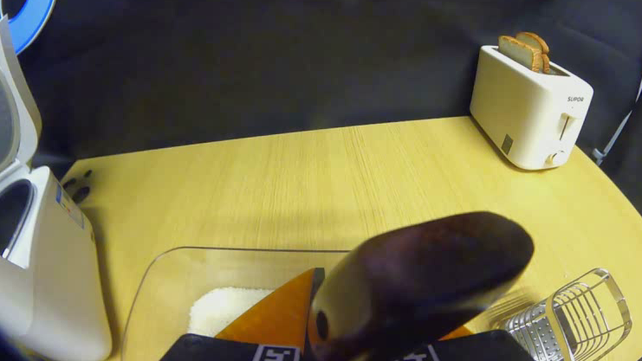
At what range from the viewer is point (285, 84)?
40.0 centimetres

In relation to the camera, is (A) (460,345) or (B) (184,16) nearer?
(A) (460,345)

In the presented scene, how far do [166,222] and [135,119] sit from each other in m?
0.220

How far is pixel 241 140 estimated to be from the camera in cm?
50.0

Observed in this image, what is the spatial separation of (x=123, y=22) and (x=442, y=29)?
458mm

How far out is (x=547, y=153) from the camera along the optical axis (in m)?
0.317

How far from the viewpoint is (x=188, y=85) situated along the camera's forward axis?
36.5 centimetres

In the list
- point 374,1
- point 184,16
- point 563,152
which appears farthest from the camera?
point 563,152

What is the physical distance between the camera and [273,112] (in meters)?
0.452

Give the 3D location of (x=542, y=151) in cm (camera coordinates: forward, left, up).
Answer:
(31.7, -33.0, 4.1)

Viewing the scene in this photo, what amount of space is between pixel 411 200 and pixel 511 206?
146 millimetres

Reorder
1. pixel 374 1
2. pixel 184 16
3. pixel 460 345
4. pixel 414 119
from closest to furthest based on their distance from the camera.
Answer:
pixel 460 345
pixel 184 16
pixel 374 1
pixel 414 119

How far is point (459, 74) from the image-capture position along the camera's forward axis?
418 mm

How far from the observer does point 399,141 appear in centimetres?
45.6

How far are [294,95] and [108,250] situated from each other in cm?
41.3

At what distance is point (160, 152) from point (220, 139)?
0.142m

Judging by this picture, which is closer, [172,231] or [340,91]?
[172,231]

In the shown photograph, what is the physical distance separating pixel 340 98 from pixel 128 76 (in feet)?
1.138

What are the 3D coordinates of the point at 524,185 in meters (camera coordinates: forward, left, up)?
(0.340, -0.307, -0.017)

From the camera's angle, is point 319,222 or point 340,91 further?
point 340,91

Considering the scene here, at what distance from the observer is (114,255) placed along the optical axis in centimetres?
31.9

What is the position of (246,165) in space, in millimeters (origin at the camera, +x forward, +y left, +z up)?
(447, 123, 26)

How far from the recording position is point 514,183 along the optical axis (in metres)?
0.347
